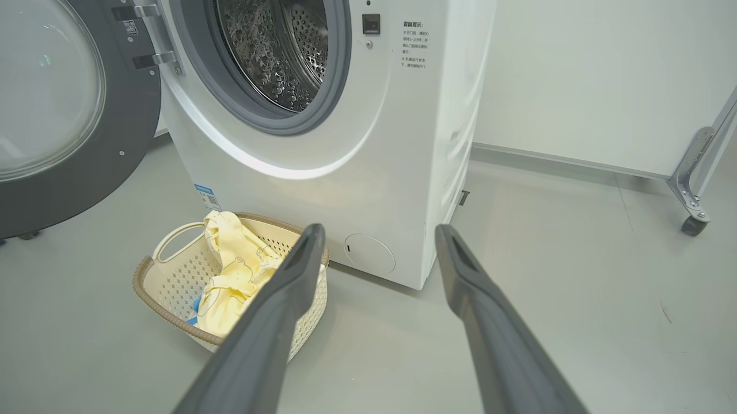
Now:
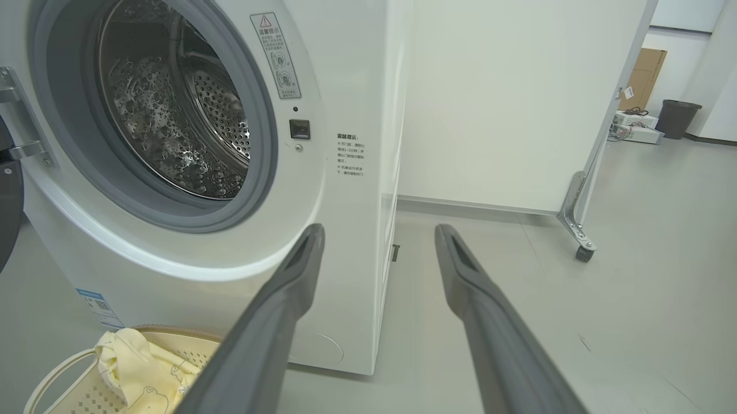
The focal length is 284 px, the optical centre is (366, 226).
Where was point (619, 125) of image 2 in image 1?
out of view
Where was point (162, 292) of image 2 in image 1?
[254, 189]
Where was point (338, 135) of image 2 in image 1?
[405, 24]
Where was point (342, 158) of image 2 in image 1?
[407, 49]
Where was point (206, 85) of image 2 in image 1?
[301, 19]
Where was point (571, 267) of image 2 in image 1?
[673, 240]
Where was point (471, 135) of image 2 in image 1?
[571, 74]
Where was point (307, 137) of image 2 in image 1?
[377, 32]
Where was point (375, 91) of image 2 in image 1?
out of view
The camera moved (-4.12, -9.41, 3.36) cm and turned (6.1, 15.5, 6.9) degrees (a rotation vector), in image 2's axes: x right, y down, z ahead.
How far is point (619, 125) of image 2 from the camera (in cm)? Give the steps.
In image 1: out of view, so can't triangulate
Depth by eye ≈ 224.8 cm
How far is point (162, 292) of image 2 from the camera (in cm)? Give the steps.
In image 1: (254, 189)
Lens distortion: small
With the camera's turn undone = (254, 189) rotated by (-6.1, -15.5, -6.9) degrees = (150, 237)
Parallax in y = 237 - 292 = -55 px
Pixels from centre = 237 - 226 = 11 px
Depth = (focal length × move down - pixels from centre × move ahead) / parallax = (284 × (-9.41) - 11 × 3.36) / (-55) = (-2672.44 - 36.96) / (-55) = -2709.4 / (-55) = 49.3 cm
